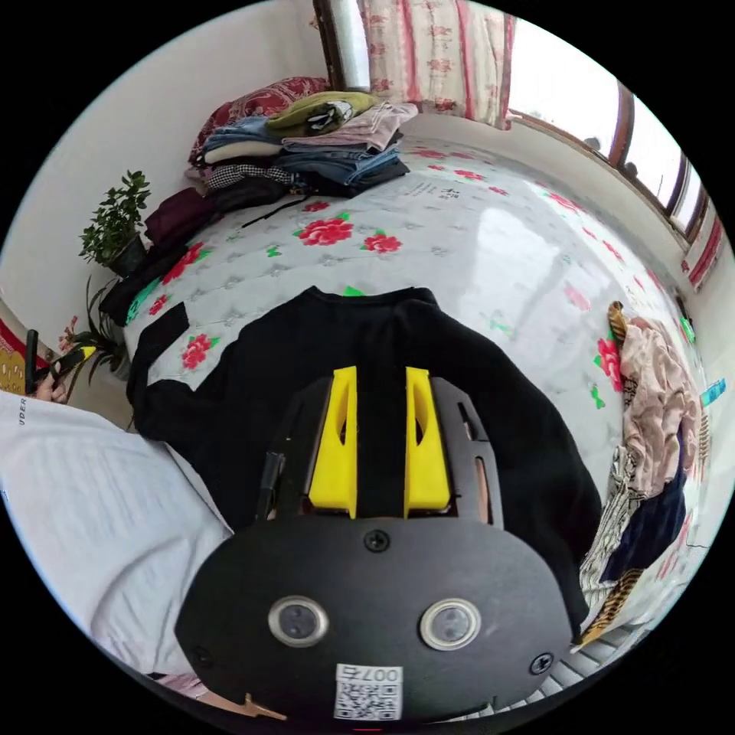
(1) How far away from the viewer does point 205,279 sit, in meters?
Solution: 0.432
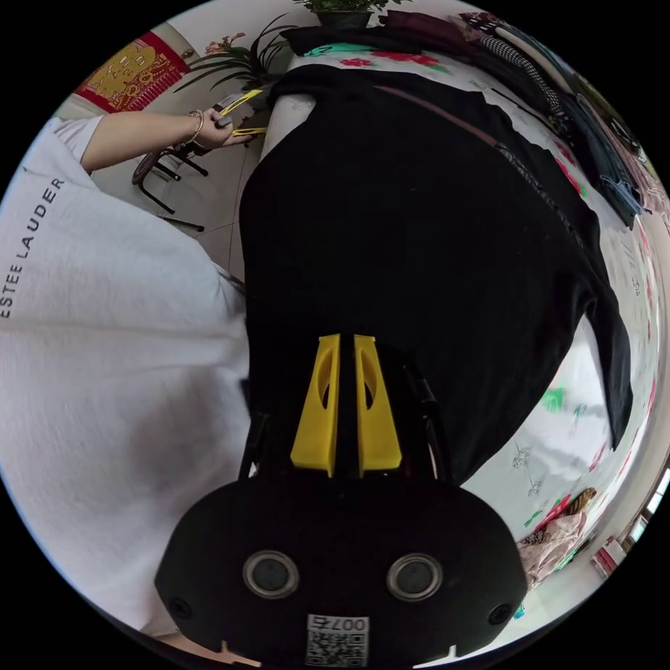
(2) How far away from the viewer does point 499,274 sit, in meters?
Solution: 0.170
